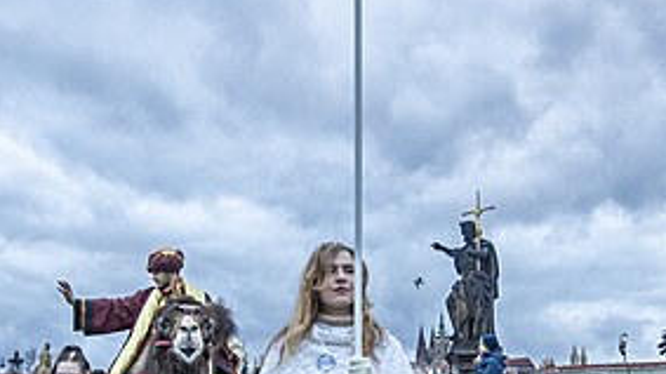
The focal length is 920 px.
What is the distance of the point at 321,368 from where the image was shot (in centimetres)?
422

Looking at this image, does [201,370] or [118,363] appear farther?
[118,363]

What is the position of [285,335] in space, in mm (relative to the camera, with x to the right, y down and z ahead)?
(-226, 715, 4396)

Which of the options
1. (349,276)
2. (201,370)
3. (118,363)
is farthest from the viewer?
(118,363)

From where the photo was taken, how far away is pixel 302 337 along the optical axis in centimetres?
433

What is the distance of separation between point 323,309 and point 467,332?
19755mm

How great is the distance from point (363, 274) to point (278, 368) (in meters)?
0.60

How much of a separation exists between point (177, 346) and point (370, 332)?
2782mm

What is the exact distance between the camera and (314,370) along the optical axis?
421 cm

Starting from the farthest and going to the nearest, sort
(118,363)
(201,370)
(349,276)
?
(118,363)
(201,370)
(349,276)

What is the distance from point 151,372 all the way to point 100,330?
8.88 ft

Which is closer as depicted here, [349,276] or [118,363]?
[349,276]

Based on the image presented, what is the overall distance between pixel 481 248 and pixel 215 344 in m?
17.7

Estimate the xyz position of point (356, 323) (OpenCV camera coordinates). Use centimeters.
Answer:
(10, 61, 406)

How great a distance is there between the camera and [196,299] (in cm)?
845

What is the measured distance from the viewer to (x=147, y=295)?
9894 millimetres

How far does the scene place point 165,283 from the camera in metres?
9.52

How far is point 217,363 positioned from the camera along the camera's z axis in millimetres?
9104

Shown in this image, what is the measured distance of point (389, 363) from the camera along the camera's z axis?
4.29 m

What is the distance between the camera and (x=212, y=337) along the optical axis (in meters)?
7.82

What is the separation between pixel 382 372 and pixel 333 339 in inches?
11.0

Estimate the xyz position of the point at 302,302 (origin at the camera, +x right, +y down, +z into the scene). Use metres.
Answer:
(-0.15, 0.56, 4.40)
